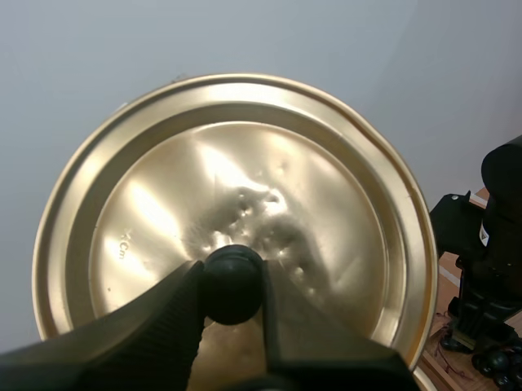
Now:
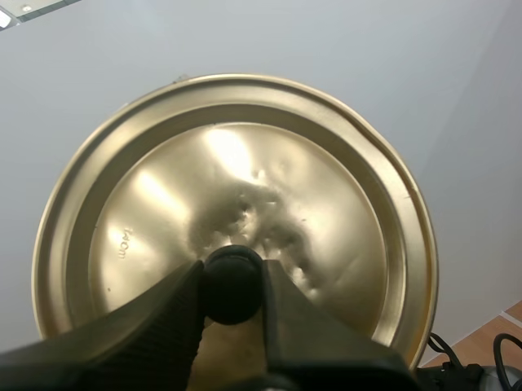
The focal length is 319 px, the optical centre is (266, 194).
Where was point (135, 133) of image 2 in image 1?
moved
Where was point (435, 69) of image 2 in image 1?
out of view
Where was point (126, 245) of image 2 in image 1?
moved
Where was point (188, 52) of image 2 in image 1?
out of view
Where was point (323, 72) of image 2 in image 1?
out of view
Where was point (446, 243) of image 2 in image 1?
[426, 123]
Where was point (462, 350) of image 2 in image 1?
hidden
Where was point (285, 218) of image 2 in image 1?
moved
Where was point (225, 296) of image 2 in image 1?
moved
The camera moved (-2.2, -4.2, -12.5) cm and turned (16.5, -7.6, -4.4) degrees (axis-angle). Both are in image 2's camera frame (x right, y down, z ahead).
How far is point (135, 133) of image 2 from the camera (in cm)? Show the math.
Match in image 1: it moved, so can't triangulate
Estimated depth ~ 14.5 cm
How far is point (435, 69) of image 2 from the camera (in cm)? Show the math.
Match in image 1: out of view, so can't triangulate
Estimated depth ~ 50.8 cm
